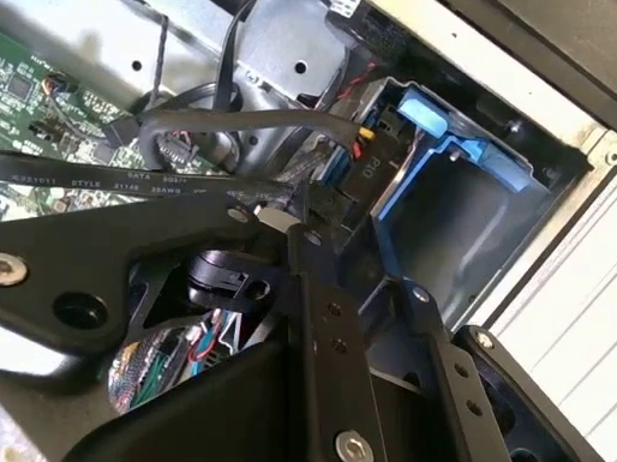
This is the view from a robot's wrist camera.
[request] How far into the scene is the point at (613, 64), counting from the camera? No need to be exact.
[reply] about 5 inches
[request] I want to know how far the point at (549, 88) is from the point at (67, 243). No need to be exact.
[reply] about 5 inches
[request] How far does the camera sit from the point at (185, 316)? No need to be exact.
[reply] about 4 inches
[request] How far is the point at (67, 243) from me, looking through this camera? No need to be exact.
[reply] about 3 inches
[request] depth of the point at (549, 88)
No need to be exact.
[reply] about 5 inches
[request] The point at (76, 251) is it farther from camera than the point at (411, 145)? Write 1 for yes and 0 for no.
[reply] 0
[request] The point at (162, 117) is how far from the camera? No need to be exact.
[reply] about 6 inches
